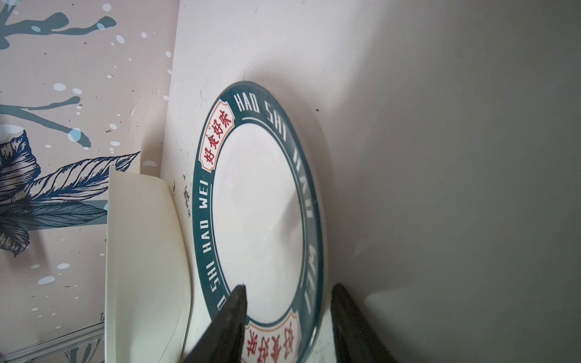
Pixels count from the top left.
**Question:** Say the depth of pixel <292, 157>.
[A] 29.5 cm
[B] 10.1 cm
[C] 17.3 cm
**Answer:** B

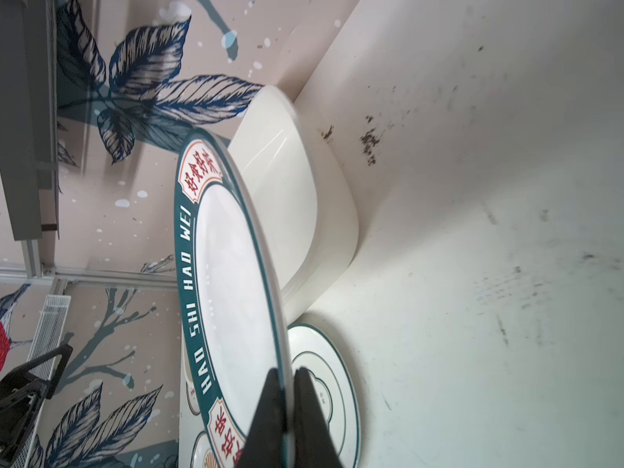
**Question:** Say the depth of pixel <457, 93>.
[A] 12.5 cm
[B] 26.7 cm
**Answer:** B

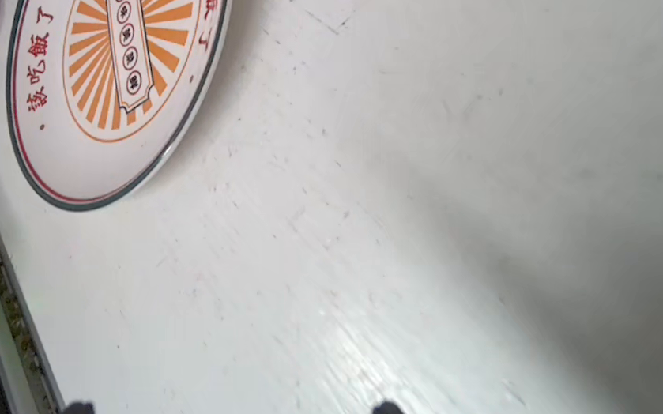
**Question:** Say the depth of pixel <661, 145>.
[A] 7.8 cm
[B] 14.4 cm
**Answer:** B

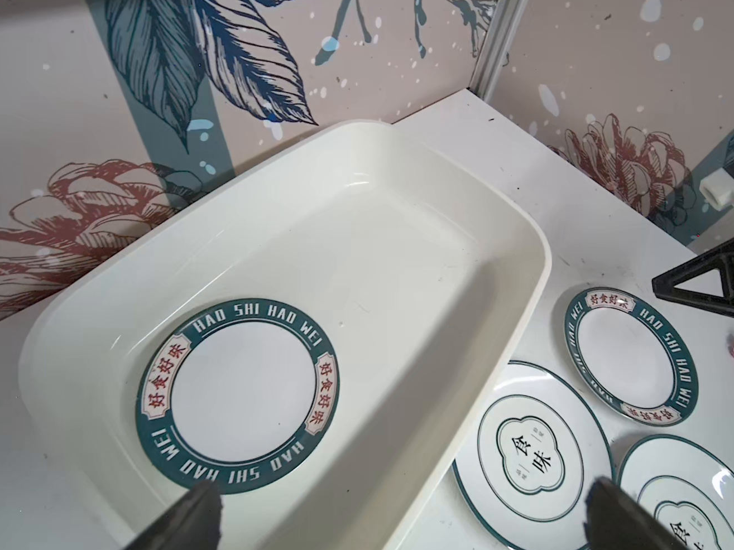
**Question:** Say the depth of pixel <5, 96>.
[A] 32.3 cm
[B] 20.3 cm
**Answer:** A

